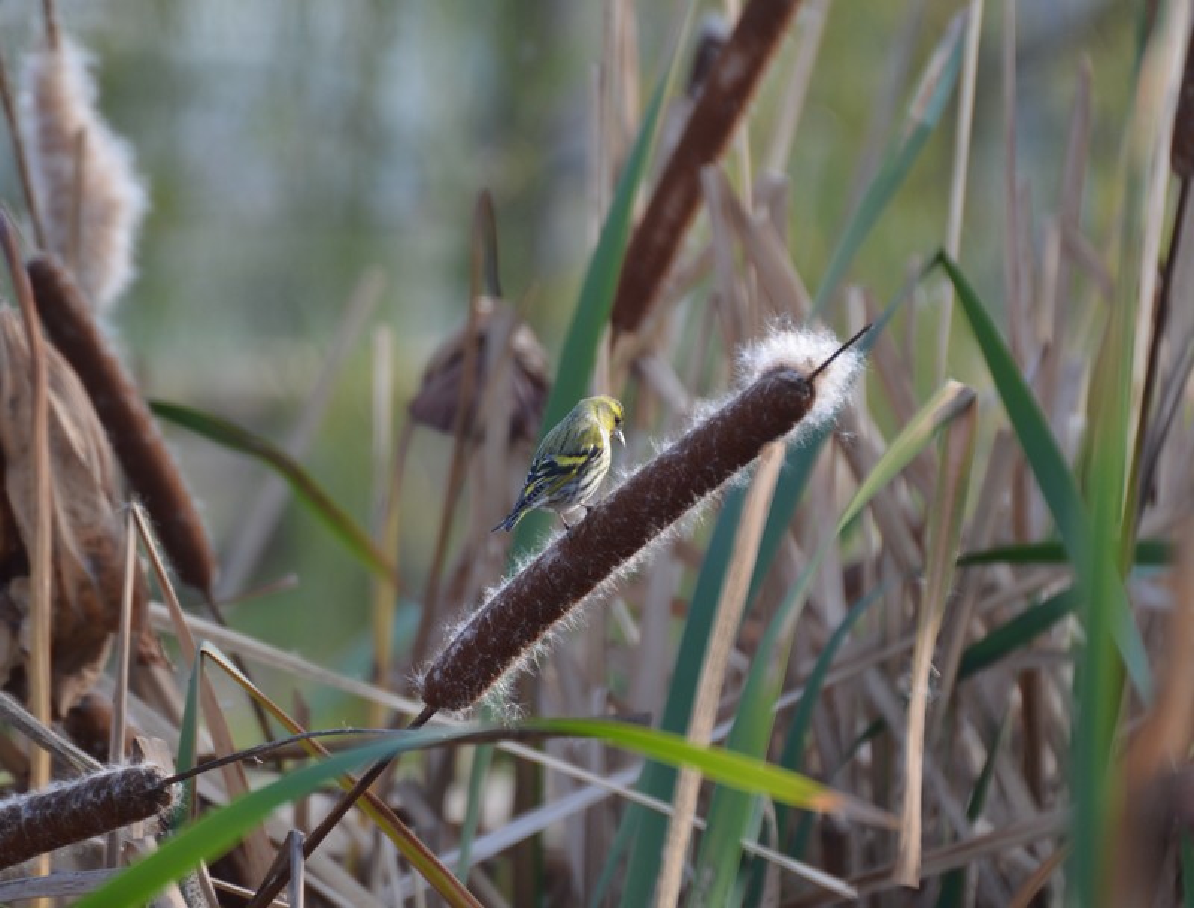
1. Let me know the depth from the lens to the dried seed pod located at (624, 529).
1.07 meters
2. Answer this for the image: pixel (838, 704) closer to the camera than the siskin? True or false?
false
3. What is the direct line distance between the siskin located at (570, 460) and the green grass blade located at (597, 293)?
0.25 meters
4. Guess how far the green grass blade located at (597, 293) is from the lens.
1.41 meters
